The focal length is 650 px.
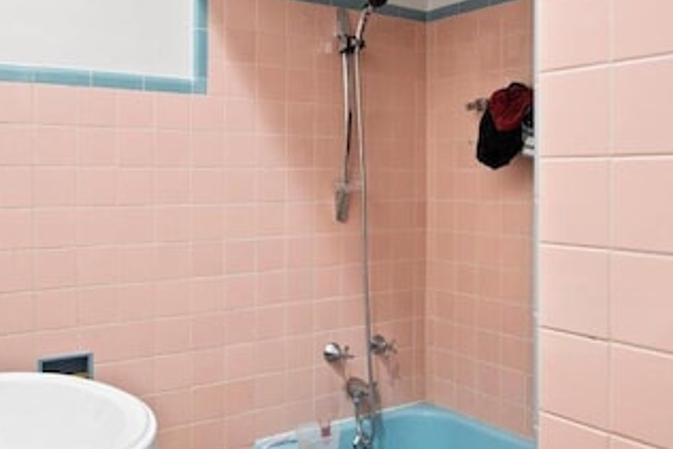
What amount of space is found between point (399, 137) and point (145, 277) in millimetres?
1096

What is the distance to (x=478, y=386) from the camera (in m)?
2.47

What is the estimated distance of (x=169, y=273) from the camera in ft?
6.78

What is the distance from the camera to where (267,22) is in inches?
86.6

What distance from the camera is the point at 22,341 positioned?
1.86 m

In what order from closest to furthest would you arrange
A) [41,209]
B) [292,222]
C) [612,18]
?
[612,18], [41,209], [292,222]

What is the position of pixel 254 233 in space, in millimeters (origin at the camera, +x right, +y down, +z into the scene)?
(-273, 25, 2215)

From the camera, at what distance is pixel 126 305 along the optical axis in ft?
6.58

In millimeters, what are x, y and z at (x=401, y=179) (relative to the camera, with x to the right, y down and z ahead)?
(259, -180, 2561)

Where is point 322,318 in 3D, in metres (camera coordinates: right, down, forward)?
(-0.05, 0.33, 2.39)

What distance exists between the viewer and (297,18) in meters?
2.26

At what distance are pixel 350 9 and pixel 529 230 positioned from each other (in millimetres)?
1038

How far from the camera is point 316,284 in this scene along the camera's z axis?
2.36 meters

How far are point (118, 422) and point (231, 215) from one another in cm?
107

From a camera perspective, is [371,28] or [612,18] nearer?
[612,18]

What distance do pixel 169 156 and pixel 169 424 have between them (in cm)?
84

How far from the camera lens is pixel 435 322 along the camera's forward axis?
264cm

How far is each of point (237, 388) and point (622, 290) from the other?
1.59 metres

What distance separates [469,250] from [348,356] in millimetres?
607

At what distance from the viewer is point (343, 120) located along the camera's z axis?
2388 mm

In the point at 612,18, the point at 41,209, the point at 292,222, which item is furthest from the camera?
the point at 292,222

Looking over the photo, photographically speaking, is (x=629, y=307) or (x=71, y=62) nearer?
(x=629, y=307)

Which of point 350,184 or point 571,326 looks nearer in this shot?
point 571,326
